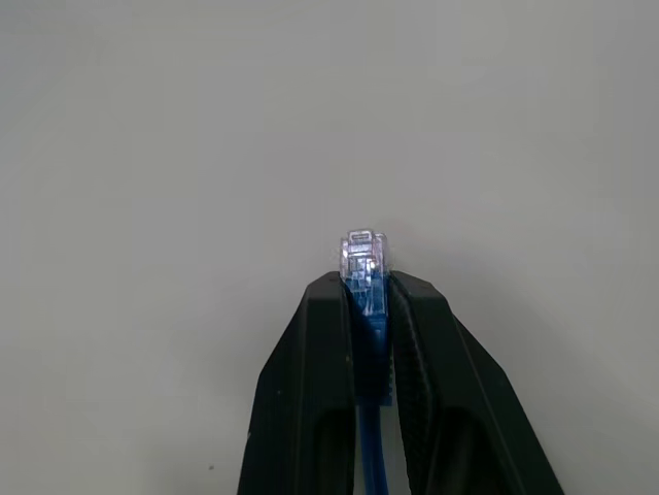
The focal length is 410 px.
viewer distance to pixel (411, 475)	7.1 centimetres
lens-to-pixel (385, 207) distance	12.0 centimetres
depth reading for pixel (389, 221)	11.8 centimetres
camera-to-pixel (381, 252) distance	9.6 centimetres
depth of pixel (366, 449)	8.5 centimetres
nearer item, pixel (396, 323) vs pixel (370, 206)	pixel (396, 323)
